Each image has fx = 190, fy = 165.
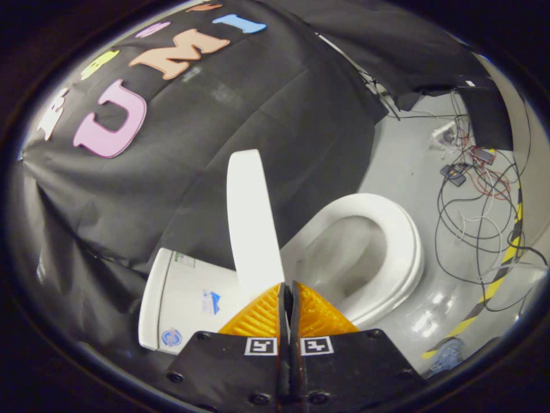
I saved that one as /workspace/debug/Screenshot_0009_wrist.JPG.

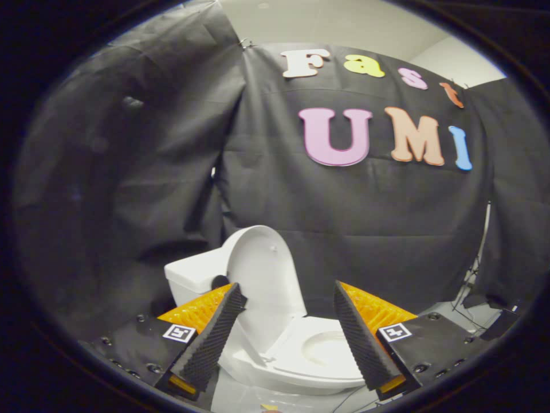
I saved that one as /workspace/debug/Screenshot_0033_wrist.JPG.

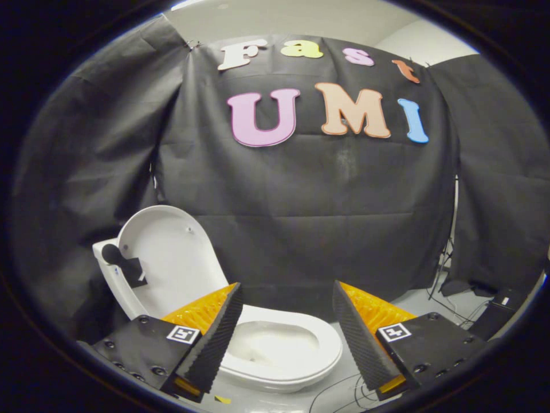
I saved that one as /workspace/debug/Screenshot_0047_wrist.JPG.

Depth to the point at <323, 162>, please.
69.5 centimetres
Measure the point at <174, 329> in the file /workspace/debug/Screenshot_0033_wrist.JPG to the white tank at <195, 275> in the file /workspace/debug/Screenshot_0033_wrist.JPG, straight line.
25.0 centimetres
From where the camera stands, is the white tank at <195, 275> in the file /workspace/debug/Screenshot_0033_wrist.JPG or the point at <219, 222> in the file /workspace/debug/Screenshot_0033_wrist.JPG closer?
the white tank at <195, 275> in the file /workspace/debug/Screenshot_0033_wrist.JPG
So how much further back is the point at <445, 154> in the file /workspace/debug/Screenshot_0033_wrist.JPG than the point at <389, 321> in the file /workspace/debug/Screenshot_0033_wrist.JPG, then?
52.3 centimetres
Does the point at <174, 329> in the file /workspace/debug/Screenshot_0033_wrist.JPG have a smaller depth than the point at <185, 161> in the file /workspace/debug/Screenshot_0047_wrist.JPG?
yes
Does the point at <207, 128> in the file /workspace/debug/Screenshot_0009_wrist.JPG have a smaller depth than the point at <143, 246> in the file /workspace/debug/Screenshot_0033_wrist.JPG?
no
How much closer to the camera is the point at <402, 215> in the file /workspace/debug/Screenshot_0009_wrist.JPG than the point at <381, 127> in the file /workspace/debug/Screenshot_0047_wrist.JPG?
37.4 centimetres
